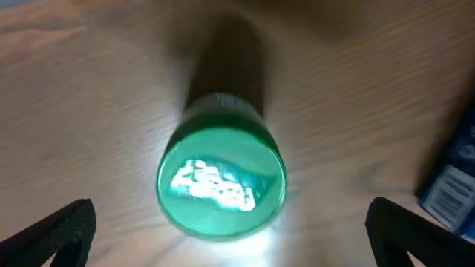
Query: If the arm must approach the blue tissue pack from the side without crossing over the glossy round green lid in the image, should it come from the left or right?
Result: right
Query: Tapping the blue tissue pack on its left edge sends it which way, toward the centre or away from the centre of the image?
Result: away from the centre
